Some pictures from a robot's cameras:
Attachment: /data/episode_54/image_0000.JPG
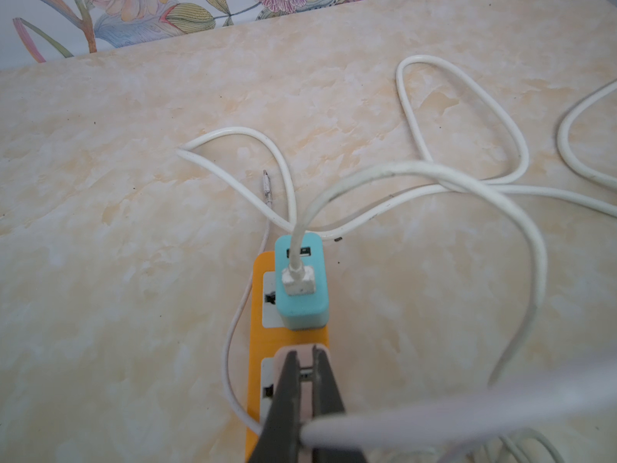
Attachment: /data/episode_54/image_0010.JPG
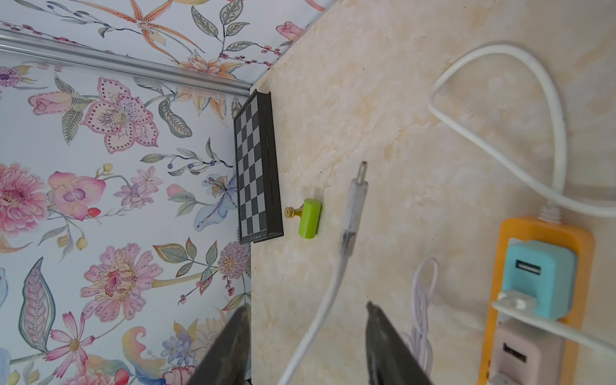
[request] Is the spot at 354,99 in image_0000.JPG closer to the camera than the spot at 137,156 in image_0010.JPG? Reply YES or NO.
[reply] YES
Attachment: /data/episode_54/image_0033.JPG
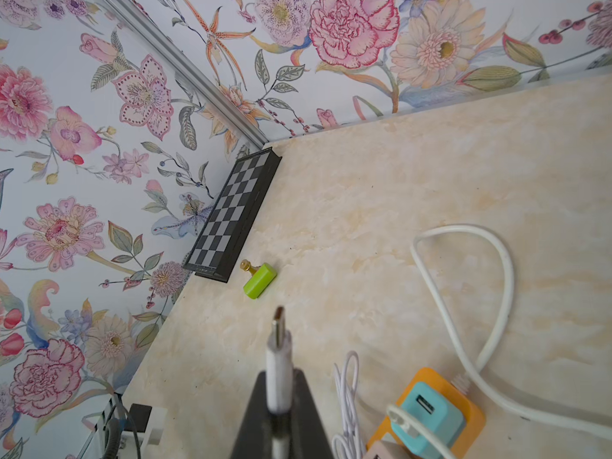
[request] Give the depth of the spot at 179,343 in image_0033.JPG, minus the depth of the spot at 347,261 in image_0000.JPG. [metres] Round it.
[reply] 0.39 metres
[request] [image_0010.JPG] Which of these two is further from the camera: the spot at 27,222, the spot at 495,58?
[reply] the spot at 27,222
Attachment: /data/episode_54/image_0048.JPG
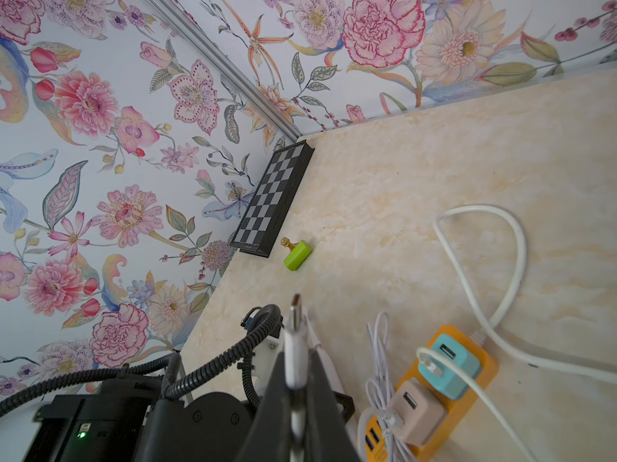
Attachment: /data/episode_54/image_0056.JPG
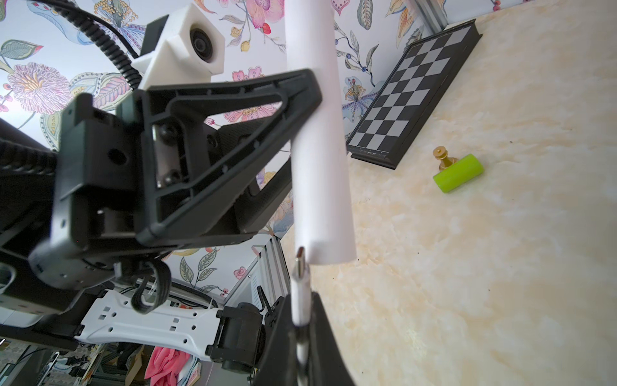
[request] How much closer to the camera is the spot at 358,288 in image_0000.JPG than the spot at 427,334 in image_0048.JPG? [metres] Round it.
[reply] 0.11 metres
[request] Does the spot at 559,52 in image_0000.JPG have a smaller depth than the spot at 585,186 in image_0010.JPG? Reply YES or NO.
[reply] NO
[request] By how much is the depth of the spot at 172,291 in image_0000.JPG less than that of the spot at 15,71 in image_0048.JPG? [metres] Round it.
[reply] 0.28 metres
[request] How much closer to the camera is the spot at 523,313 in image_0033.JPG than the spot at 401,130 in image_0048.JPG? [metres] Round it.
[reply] 0.24 metres
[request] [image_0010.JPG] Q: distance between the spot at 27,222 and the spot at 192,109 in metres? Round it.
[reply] 0.40 metres
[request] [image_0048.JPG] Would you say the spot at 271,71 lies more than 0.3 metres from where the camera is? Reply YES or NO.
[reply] YES
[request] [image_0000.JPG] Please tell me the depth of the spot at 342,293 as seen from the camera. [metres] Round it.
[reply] 0.20 metres
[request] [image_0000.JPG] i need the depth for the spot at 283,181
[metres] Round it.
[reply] 0.25 metres
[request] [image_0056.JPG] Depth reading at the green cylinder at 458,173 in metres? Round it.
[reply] 0.31 metres
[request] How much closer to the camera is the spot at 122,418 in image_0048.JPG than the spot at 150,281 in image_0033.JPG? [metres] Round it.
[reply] 0.52 metres
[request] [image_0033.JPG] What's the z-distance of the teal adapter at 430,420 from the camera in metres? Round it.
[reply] 0.21 metres
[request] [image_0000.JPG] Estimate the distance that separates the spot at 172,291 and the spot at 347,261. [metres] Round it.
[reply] 0.14 metres
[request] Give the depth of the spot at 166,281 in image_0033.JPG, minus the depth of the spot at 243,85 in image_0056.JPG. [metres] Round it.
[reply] 0.66 metres
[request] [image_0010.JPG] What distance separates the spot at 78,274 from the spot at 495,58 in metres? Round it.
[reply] 0.78 metres
